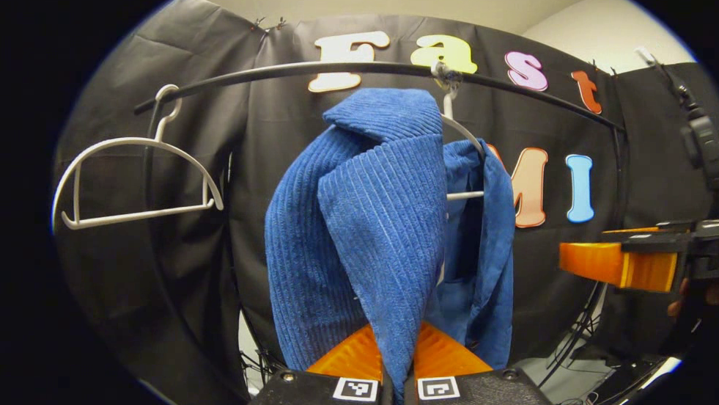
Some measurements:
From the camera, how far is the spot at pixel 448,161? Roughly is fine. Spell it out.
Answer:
Twenty-eight centimetres
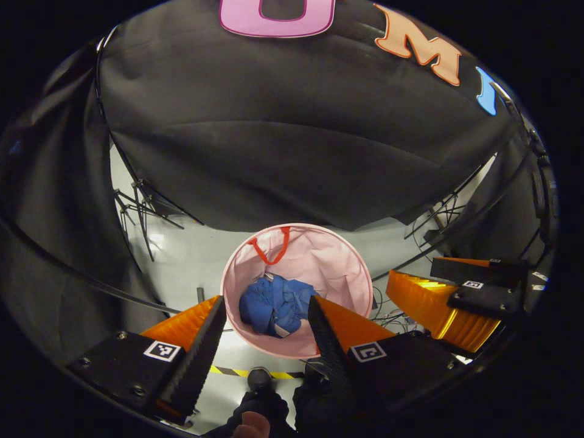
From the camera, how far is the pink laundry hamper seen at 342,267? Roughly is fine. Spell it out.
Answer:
Fifty-one centimetres
